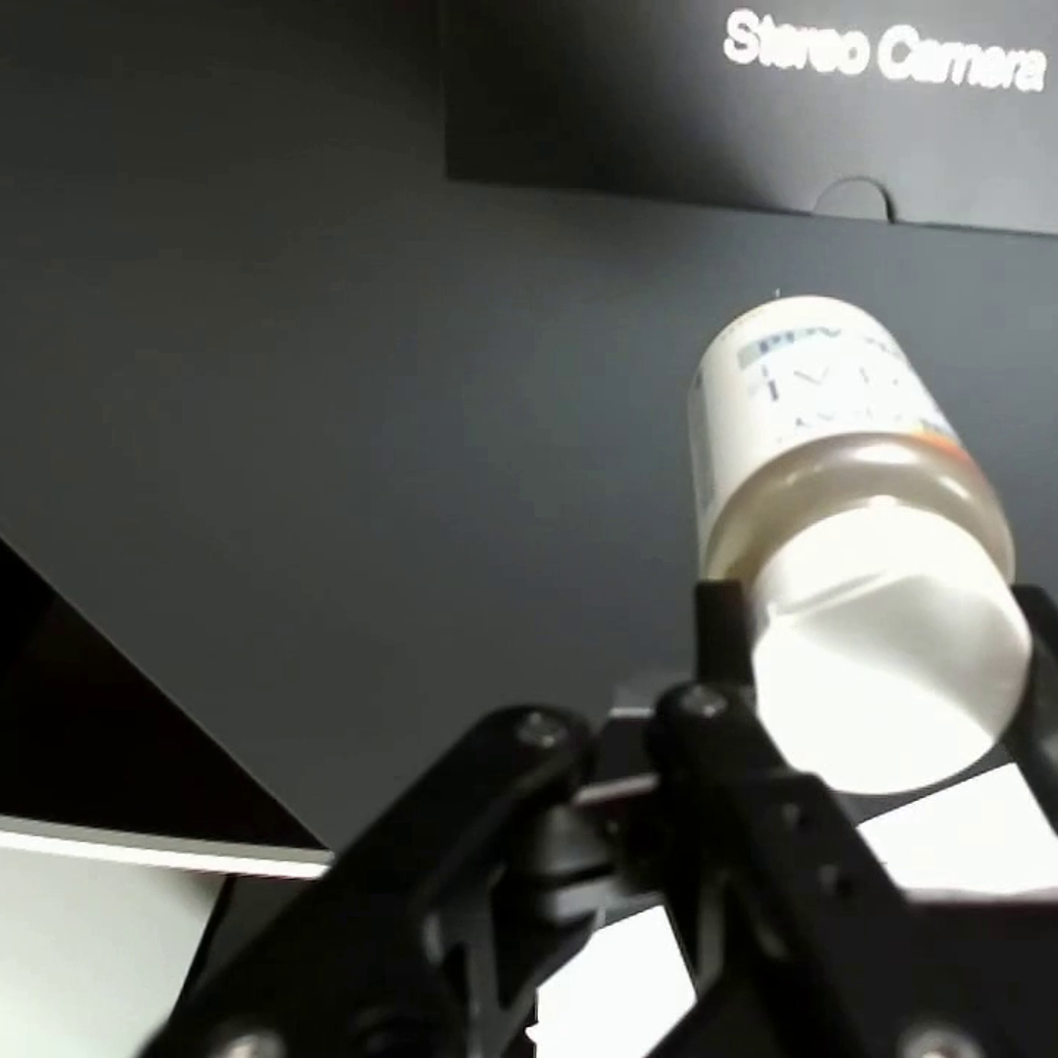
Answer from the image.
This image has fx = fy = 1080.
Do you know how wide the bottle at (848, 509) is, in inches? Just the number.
1.7

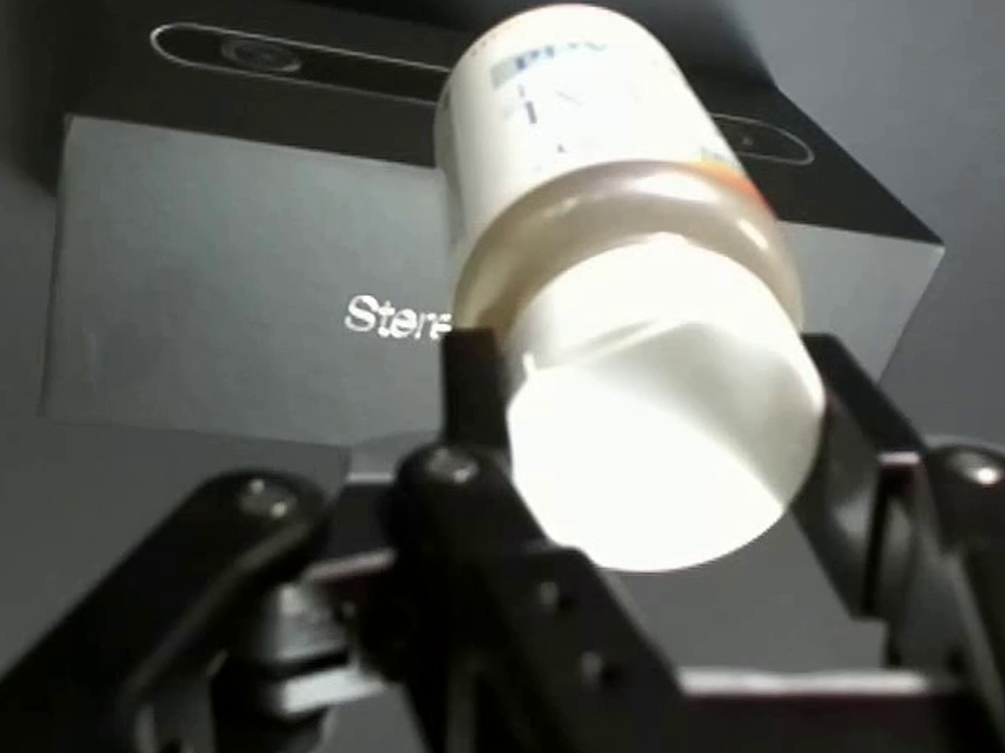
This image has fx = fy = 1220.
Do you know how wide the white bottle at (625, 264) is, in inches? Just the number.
1.7

